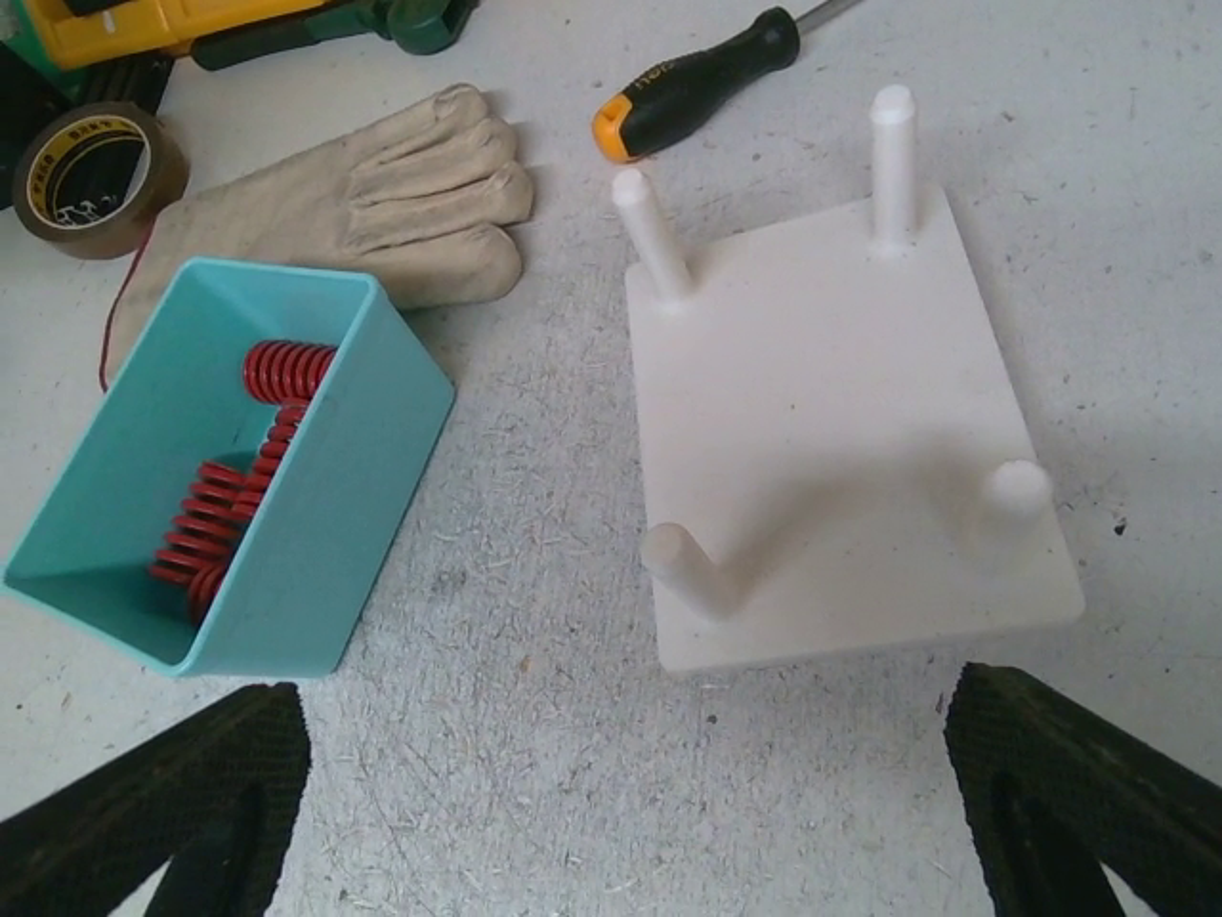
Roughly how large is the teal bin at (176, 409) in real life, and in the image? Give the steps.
Real span ≈ 14.4 cm
Opposite edges: (145, 664), (358, 273)
Span in the image = √((358 − 145)² + (664 − 273)²) = 445 px
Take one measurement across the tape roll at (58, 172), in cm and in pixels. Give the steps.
Real span ≈ 9.8 cm
Opposite edges: (45, 240), (153, 116)
Span in the image = √((153 − 45)² + (240 − 116)²) = 164 px
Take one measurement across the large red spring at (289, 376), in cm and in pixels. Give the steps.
Real span ≈ 2.6 cm
Opposite edges: (289, 342), (289, 400)
Span in the image = 400 − 342 = 58 px
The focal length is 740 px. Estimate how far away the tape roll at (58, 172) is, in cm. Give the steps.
Distance = focal length × real span ÷ span in the image = 740 × 9.8 ÷ 164 = 44.2 cm
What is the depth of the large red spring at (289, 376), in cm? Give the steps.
Distance = focal length × real span ÷ span in the image = 740 × 2.6 ÷ 58 = 33.2 cm
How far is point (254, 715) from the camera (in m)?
0.085
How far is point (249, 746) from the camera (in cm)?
8.3
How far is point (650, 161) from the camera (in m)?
0.335
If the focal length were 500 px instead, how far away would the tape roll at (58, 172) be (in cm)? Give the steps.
Distance = focal length × real span ÷ span in the image = 500 × 9.8 ÷ 164 = 29.9 cm
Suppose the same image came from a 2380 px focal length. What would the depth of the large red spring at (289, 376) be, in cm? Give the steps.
Distance = focal length × real span ÷ span in the image = 2380 × 2.6 ÷ 58 = 106.7 cm
